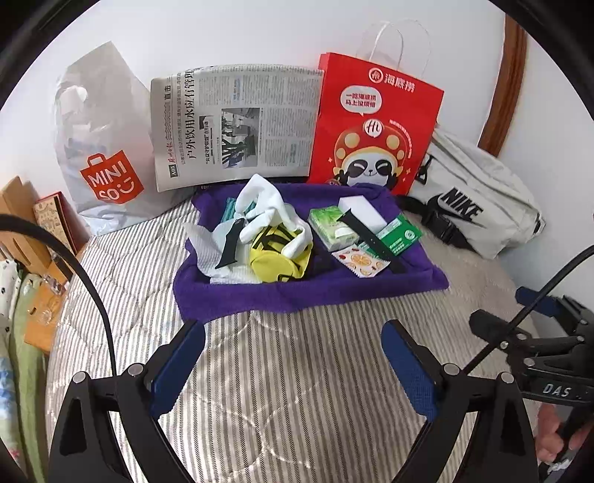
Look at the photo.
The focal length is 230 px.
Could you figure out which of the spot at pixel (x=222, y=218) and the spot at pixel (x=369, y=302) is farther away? The spot at pixel (x=222, y=218).
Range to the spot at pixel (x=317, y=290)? Around 25.8 centimetres.
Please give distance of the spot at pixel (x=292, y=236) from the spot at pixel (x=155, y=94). Around 31.5 centimetres.
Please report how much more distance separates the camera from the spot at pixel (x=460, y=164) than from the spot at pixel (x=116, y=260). Around 5.8 centimetres.
